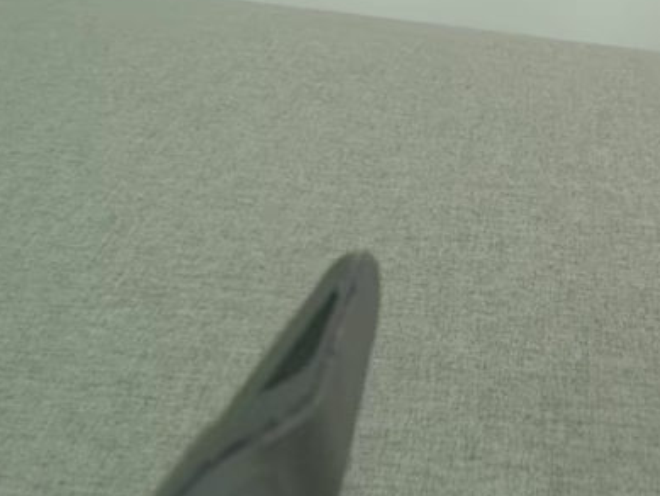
the point at [99, 14] distance from lens: 43.0 centimetres
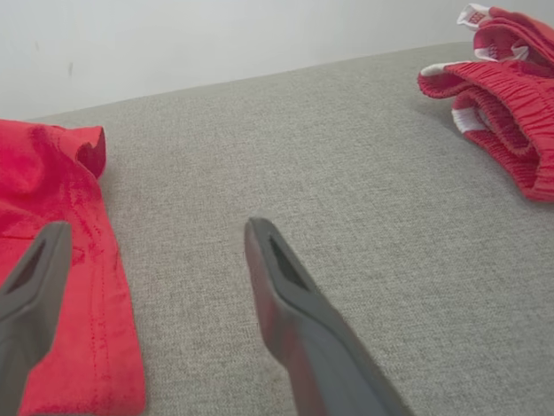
the point at [456, 386] distance from lens: 16.5 centimetres
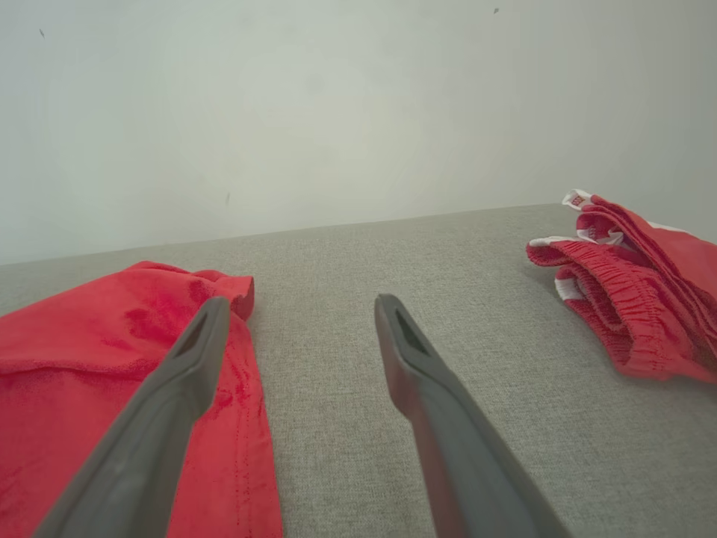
the point at [265, 254] distance from lens: 36.4 centimetres
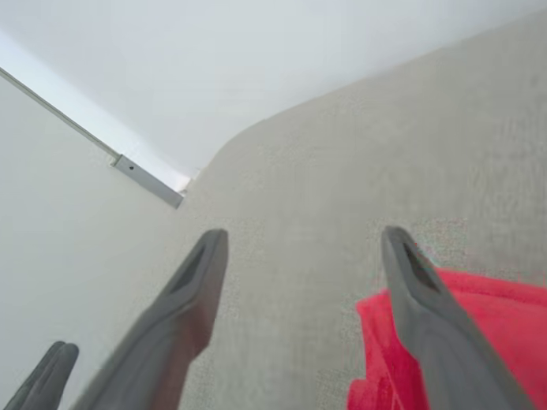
the point at [529, 227] distance from lens: 20.0 centimetres
